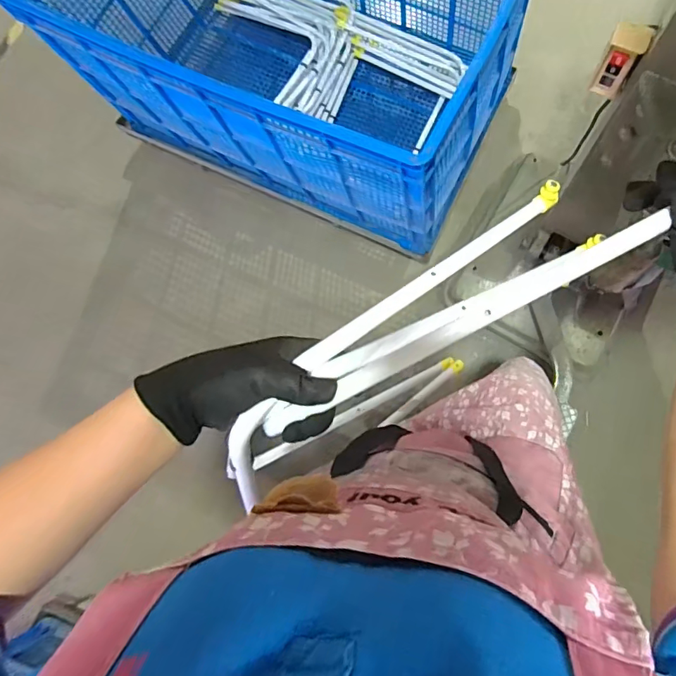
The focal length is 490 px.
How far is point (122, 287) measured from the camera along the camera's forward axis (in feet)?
5.176

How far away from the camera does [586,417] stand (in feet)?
4.304

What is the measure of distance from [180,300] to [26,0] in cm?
79.3

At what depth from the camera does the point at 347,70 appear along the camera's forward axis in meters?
1.418

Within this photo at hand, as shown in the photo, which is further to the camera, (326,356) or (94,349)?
(94,349)

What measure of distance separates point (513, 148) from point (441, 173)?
2.157ft

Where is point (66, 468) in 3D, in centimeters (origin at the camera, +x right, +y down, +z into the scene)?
(-17.2, 7.9, 37.4)

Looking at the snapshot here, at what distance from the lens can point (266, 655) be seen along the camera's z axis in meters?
0.210

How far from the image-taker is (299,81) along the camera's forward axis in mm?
1338

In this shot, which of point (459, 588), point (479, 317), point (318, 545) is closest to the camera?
point (459, 588)

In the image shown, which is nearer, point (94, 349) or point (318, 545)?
point (318, 545)

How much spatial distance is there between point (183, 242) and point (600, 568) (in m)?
1.382

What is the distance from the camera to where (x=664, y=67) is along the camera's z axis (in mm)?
503

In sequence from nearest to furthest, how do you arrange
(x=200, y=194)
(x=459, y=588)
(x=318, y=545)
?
(x=459, y=588) → (x=318, y=545) → (x=200, y=194)

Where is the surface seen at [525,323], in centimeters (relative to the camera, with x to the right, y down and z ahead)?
(50.1, -4.2, 123.7)

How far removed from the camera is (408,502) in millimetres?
307

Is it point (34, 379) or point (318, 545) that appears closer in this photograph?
point (318, 545)

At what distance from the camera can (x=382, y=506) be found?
299 millimetres

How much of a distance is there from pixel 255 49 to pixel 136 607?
1.691 metres

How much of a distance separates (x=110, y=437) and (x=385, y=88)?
4.511ft

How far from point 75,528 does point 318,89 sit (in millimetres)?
1305

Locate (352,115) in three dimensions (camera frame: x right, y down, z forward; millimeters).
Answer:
(45, -700, 1435)

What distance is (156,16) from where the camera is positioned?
4.621ft
